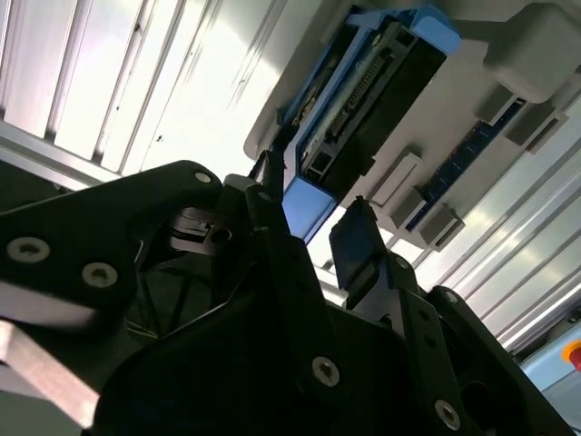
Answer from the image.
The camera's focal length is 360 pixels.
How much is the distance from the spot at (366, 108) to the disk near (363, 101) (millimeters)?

3

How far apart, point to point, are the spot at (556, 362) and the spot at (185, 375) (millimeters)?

494

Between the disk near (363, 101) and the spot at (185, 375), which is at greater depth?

disk near (363, 101)

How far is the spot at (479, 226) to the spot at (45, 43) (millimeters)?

403

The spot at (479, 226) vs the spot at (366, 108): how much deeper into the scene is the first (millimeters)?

214

